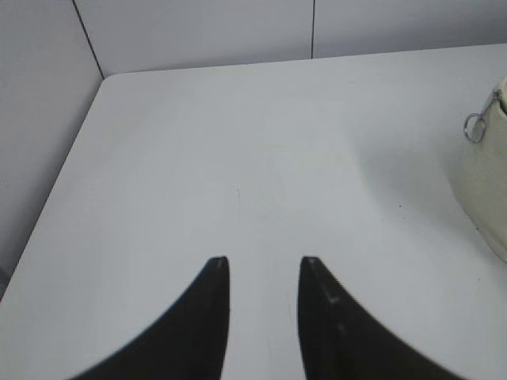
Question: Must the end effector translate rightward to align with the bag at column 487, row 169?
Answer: yes

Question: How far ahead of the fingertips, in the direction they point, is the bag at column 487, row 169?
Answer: About 10.3 inches, forward only.

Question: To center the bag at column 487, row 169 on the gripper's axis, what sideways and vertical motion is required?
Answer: You'd move 8.8 inches right and 2.2 inches down.

